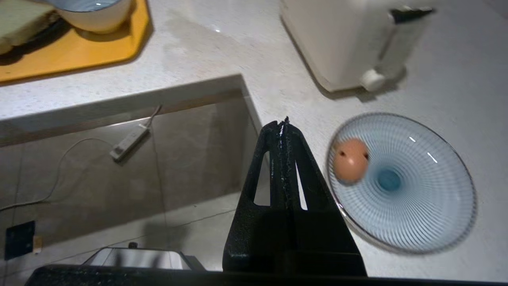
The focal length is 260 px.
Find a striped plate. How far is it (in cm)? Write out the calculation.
Pixel: (421, 206)
Endpoints: (327, 174), (475, 191)
Apparent span = √((475 - 327)² + (191 - 174)²) = 149 px
Actual span ≈ 17.7 cm
Distance from the camera = focal length × actual span / apparent span = 260 × 17.7 / 149 = 30.9 cm
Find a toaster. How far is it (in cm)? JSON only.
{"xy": [345, 43], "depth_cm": 31.5}
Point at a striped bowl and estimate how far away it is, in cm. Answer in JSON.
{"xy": [97, 14], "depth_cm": 38.2}
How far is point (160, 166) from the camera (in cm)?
123.3
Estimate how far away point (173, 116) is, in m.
1.39
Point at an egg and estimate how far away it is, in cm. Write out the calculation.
Pixel: (349, 160)
Endpoints: (349, 184), (351, 138)
Apparent span = √((351 - 349)² + (184 - 138)²) = 46 px
Actual span ≈ 5.7 cm
Distance from the camera = focal length × actual span / apparent span = 260 × 5.7 / 46 = 32.2 cm
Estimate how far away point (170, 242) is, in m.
1.06
